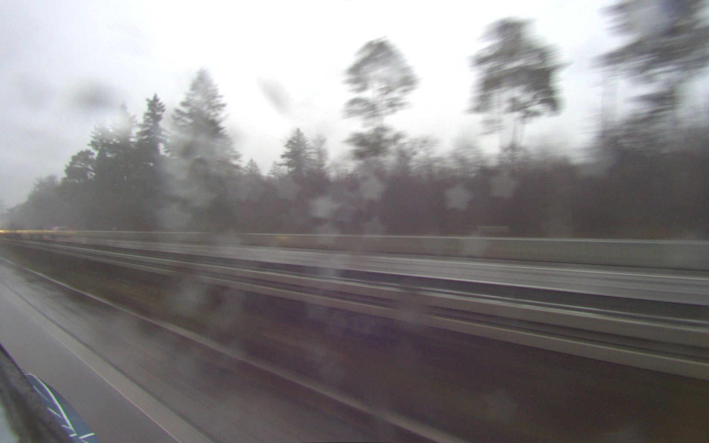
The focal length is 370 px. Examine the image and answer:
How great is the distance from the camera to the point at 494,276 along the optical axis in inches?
141

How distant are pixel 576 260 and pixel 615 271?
25 cm

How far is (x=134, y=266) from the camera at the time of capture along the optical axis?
27.2ft

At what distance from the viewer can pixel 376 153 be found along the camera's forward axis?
35.4 m

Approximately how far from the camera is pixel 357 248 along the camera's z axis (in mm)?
4247

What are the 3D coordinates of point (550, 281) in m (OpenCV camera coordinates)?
(1.84, 0.54, 3.36)

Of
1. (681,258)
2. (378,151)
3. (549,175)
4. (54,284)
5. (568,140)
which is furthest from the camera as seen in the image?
(378,151)

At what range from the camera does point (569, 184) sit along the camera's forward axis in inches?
950

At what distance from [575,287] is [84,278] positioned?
1047cm

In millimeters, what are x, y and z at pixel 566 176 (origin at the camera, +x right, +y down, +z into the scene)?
(14398, -2798, 24394)

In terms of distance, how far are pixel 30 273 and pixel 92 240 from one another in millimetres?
2088

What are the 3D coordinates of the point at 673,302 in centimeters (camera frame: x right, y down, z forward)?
(258, 64, 293)

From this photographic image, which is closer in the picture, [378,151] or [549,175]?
[549,175]

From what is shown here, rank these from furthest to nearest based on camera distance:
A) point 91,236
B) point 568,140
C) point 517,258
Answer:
point 568,140 → point 91,236 → point 517,258

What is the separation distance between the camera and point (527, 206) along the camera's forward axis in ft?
93.4

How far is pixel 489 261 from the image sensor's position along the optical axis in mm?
3220

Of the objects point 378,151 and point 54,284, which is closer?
point 54,284

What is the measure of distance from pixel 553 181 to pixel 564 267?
2495 cm

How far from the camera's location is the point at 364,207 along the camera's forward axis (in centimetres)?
423

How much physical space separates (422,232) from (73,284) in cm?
906

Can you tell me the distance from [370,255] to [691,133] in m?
30.6

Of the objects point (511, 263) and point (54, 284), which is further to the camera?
point (54, 284)

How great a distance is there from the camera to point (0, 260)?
16178mm
